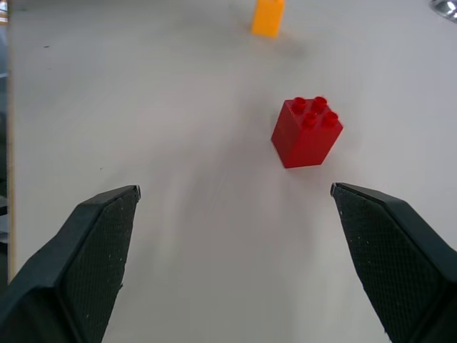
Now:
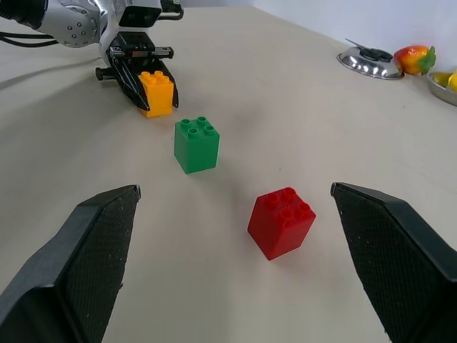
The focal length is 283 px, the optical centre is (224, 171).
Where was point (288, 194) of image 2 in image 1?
[318, 104]
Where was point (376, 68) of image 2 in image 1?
out of view
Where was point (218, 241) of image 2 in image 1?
[240, 144]
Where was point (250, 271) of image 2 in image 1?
[264, 175]
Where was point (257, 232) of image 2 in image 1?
[279, 140]
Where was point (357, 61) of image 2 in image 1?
[455, 6]
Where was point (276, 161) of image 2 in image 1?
[321, 90]
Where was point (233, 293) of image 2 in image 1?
[242, 187]
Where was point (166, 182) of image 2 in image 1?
[203, 86]
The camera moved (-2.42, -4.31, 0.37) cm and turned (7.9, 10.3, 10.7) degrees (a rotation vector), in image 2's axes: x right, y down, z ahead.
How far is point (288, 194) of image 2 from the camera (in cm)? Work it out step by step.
In image 1: (318, 104)
Lens distortion: small
Without the rotation = (318, 104) rotated by (-7.9, -10.3, -10.7) degrees = (253, 135)
Parallax in y = 135 - 194 = -59 px
Pixels from centre = 135 - 171 = -36 px
Depth = (focal length × move down - pixels from centre × move ahead) / parallax = (283 × (-4.31) - (-36) × 0.37) / (-59) = (-1219.73 - (-13.32)) / (-59) = -1206.41 / (-59) = 20.4 cm
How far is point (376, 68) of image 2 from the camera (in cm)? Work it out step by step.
In image 1: out of view, so can't triangulate
Depth by eye ≈ 56.3 cm
